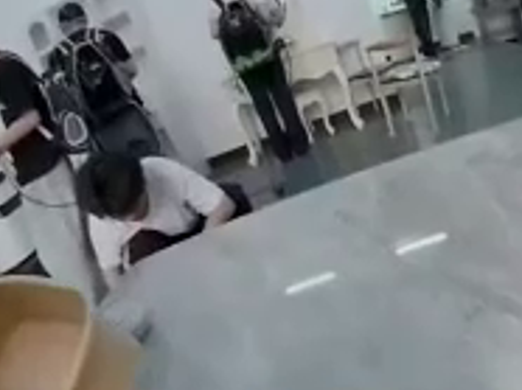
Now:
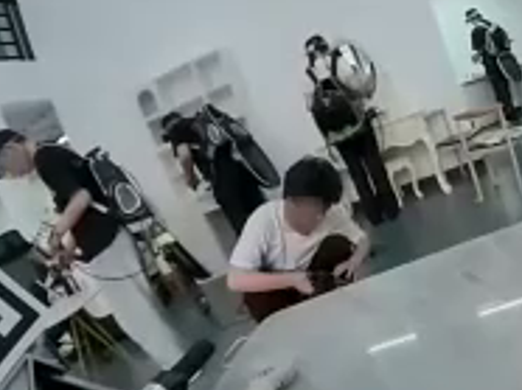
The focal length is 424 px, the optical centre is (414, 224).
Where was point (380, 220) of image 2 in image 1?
[289, 156]
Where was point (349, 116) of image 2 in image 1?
[258, 40]
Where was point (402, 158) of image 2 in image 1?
[312, 91]
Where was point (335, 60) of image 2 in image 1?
out of view
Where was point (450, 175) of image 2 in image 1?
[362, 110]
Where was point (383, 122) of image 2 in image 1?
[291, 52]
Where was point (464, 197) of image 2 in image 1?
[376, 133]
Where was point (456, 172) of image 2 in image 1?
[368, 107]
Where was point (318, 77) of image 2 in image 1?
[225, 0]
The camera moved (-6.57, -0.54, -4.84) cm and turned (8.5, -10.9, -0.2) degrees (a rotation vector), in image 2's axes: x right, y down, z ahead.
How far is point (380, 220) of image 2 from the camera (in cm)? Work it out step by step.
Match in image 1: (289, 156)
Lens distortion: small
With the camera's turn undone = (289, 156) rotated by (-8.5, 10.9, 0.2) degrees = (374, 221)
Shift in x = 374 − 380 = -6 px, too small to triangulate
Depth ≈ 335.7 cm
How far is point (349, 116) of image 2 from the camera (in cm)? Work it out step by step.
Match in image 1: (258, 40)
Lens distortion: too large to triangulate
Depth ≈ 293.8 cm
